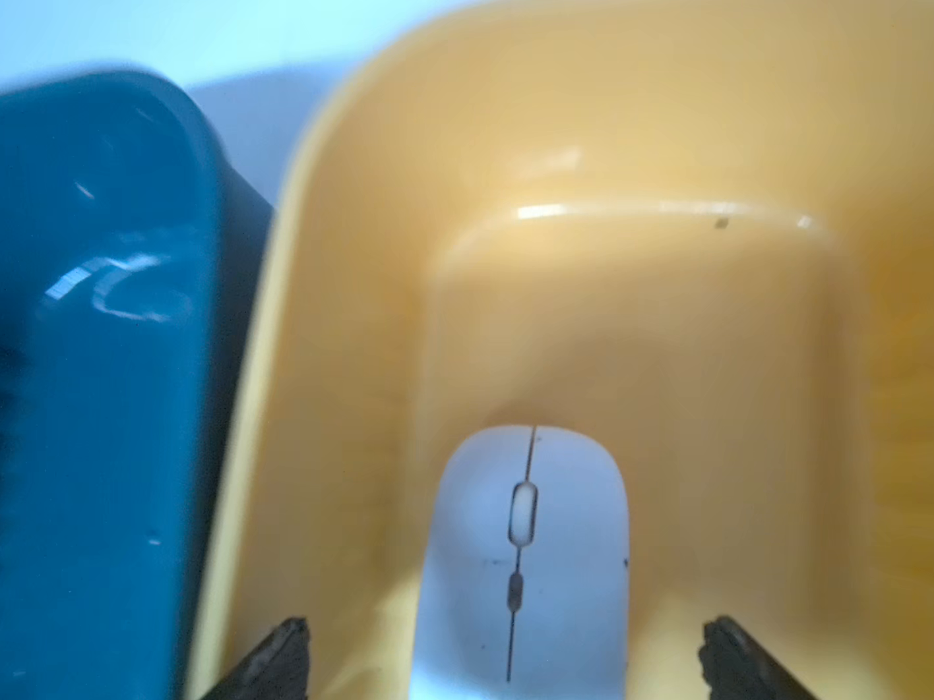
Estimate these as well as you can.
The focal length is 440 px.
- what side of the blue bin at (x=73, y=226) is the gripper on, horizontally speaking, in this image?
= right
- Does the blue bin at (x=73, y=226) have to move farther from or closer to the camera to get to the white mouse at (x=518, y=671)?
= closer
- When the white mouse at (x=518, y=671) is moved to the blue bin at (x=73, y=226), does it go right or left in the photo?
= left
